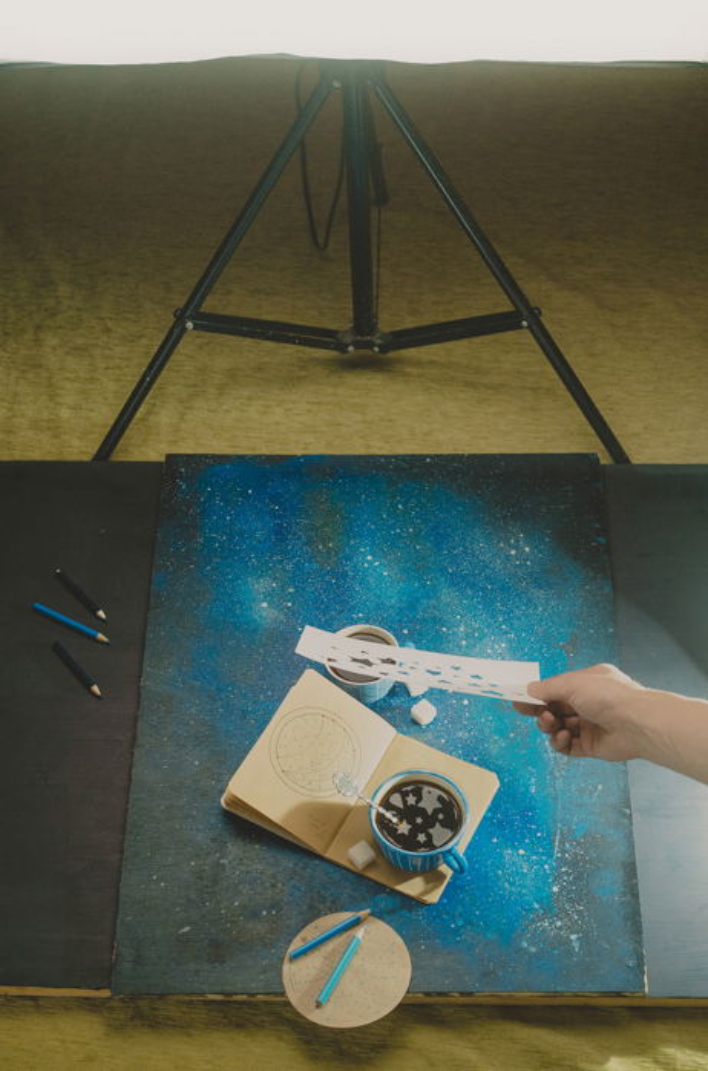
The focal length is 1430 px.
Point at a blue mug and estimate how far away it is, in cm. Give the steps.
Pixel: (420, 822)
Edges: (396, 774), (454, 872)
Size in pixels = √((454 − 396)² + (872 − 774)²) = 114 px
Actual size ≈ 9.9 cm
Depth = focal length × actual size ÷ size in pixels = 1430 × 9.9 ÷ 114 = 124.2 cm
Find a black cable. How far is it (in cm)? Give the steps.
Pixel: (307, 180)
Edges: (302, 63), (325, 248)
Size in pixels = √((325 − 302)² + (248 − 63)²) = 186 px
Actual size ≈ 31.3 cm
Depth = focal length × actual size ÷ size in pixels = 1430 × 31.3 ÷ 186 = 240.6 cm
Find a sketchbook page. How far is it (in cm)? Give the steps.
Pixel: (310, 760)
Edges: (264, 823), (351, 696)
Size in pixels = √((351 − 264)² + (823 − 696)²) = 154 px
Actual size ≈ 14.0 cm
Depth = focal length × actual size ÷ size in pixels = 1430 × 14.0 ÷ 154 = 130.0 cm
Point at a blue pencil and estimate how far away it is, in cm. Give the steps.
Pixel: (339, 969)
Edges: (317, 1007), (363, 926)
Size in pixels = √((363 − 317)² + (1007 − 926)²) = 93 px
Actual size ≈ 7.8 cm
Depth = focal length × actual size ÷ size in pixels = 1430 × 7.8 ÷ 93 = 119.9 cm
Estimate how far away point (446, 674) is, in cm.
126.7
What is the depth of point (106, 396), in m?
2.149
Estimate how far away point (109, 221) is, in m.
2.473
